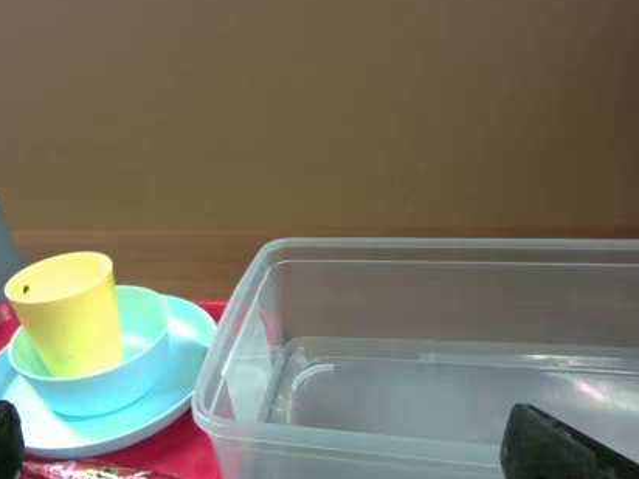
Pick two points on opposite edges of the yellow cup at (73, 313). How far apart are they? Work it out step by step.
Physical size ≈ 6.3 cm
Edge pixels: (21, 320), (116, 309)
Apparent size = √((116 - 21)² + (320 - 309)²) = 96 px
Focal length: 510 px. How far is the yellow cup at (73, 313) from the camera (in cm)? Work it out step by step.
Depth = focal length · physical size / apparent size = 510 · 6.3 / 96 = 33.5 cm
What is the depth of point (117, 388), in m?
0.333
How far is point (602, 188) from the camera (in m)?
0.548
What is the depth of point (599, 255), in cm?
30.7
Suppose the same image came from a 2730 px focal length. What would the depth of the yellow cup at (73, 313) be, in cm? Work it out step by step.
Depth = focal length · physical size / apparent size = 2730 · 6.3 / 96 = 179.2 cm
